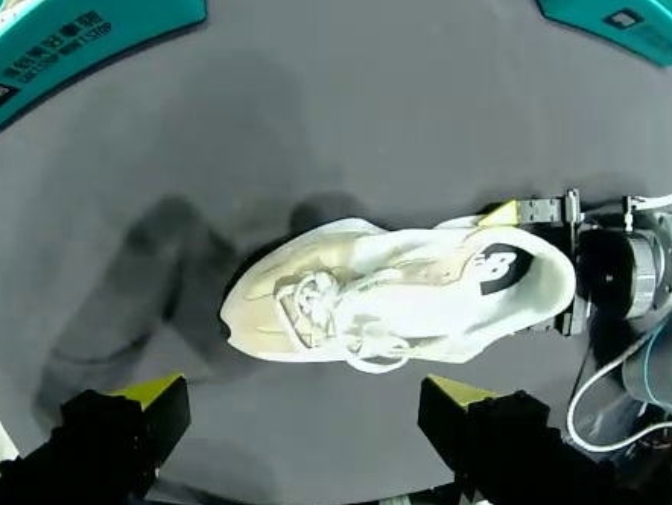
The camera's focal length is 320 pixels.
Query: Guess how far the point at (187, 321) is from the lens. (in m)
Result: 0.297 metres
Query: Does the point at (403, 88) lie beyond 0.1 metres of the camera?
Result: yes
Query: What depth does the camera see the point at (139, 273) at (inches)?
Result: 11.2 inches
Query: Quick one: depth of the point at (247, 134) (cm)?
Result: 27.1 centimetres
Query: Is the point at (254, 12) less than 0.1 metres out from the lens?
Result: no
